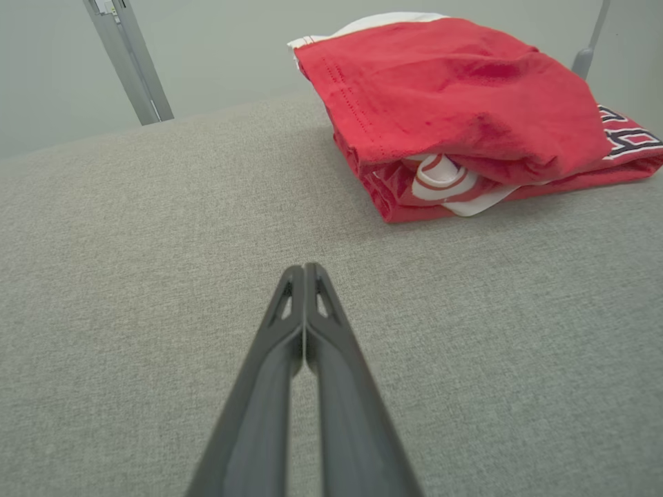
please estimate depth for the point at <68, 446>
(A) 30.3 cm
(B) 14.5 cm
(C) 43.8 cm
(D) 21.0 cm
(B) 14.5 cm
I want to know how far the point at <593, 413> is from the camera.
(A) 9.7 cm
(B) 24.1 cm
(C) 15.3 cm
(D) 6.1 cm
(C) 15.3 cm
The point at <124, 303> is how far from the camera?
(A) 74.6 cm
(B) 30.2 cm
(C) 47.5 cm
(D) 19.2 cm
(D) 19.2 cm
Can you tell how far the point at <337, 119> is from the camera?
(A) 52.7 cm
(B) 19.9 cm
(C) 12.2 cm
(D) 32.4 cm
(B) 19.9 cm
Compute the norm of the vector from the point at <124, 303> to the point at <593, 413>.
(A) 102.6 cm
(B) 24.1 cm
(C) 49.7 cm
(B) 24.1 cm
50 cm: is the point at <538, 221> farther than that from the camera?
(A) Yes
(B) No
(B) No
